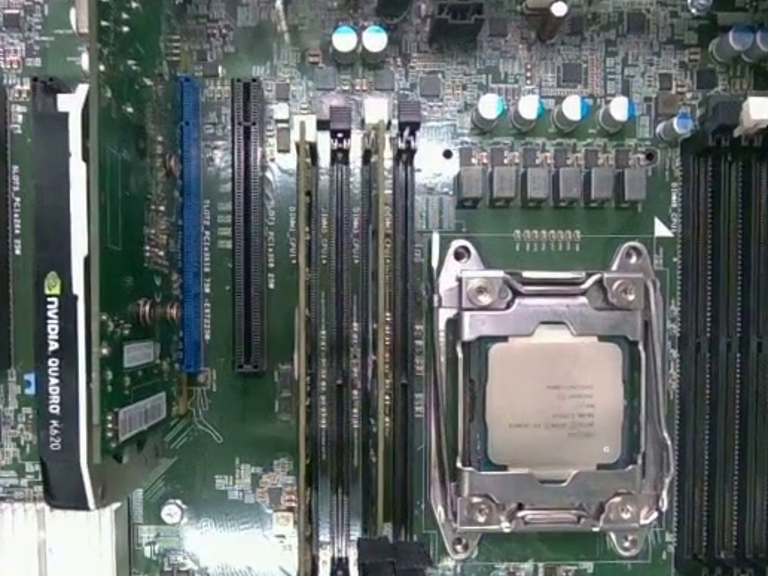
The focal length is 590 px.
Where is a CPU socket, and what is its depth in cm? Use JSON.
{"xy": [552, 399], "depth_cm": 18.5}
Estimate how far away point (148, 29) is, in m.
0.145
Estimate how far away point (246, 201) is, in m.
0.183
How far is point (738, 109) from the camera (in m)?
0.175
